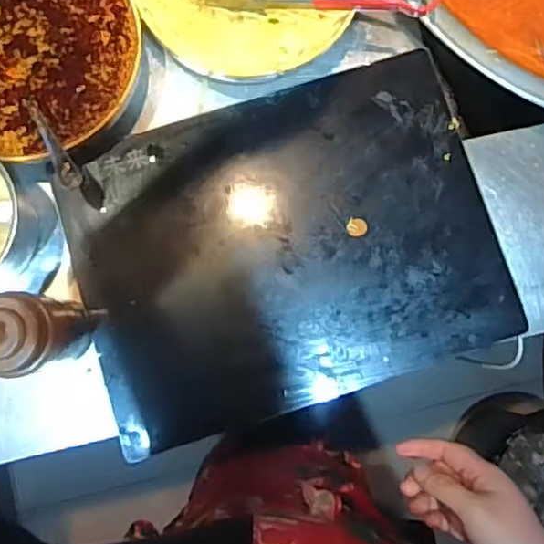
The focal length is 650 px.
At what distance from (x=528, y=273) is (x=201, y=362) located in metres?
0.336

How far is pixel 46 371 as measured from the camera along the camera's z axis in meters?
0.636

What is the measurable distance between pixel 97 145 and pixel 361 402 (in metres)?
0.933

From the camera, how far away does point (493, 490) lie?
50.1cm

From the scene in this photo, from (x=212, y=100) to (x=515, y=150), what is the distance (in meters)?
0.316

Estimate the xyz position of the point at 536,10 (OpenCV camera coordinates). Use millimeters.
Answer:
(262, -261, 630)

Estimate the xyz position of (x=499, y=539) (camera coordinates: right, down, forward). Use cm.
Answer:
(15.8, 18.5, 47.0)

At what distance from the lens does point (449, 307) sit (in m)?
0.626

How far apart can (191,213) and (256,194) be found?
0.066m

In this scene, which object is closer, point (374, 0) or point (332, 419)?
point (374, 0)

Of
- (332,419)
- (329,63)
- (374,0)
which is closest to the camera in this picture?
(374,0)

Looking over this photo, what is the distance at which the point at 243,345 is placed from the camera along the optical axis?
24.46 inches

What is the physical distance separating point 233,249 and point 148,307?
0.321 ft

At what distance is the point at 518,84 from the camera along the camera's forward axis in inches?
23.91

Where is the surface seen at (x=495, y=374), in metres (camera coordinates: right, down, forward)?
(0.476, 0.215, 1.416)

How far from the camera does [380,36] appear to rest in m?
0.668

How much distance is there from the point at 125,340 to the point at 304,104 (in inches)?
11.29

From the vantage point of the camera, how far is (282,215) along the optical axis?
623mm

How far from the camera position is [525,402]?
144.3 centimetres

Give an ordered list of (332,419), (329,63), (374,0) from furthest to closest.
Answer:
(332,419) > (329,63) > (374,0)

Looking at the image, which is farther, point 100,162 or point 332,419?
point 332,419

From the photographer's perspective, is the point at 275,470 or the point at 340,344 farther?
the point at 275,470

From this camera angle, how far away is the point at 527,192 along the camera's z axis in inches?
25.92
